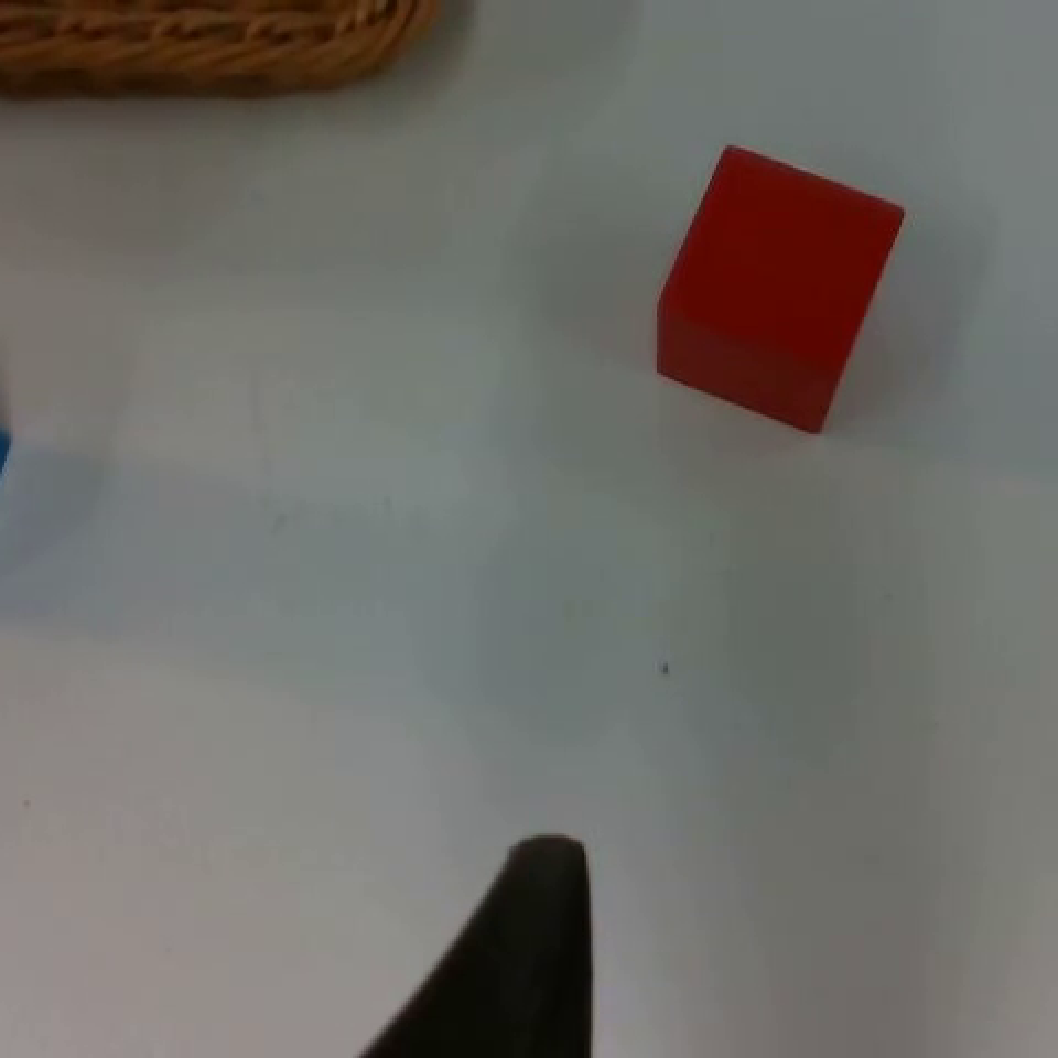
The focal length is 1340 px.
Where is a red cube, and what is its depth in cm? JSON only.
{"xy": [779, 287], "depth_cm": 33.1}
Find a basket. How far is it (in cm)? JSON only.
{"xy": [190, 40], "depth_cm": 33.6}
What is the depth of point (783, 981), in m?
0.336
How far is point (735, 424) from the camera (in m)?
0.372
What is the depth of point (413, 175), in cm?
39.0
